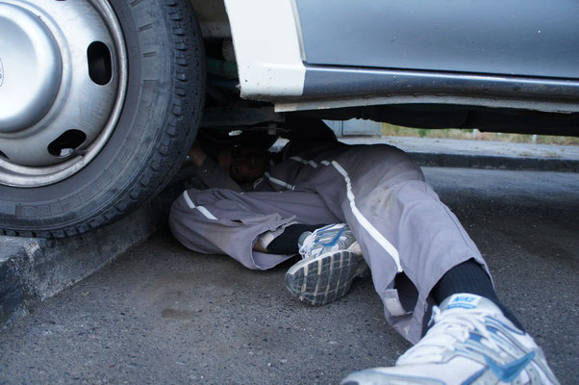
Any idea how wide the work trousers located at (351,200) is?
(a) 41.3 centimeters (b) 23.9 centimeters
a
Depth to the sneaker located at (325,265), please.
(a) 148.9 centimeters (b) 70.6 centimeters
a
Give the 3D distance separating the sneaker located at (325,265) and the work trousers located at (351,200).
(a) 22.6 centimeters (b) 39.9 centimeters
a
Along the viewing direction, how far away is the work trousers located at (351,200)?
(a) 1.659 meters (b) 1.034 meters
a
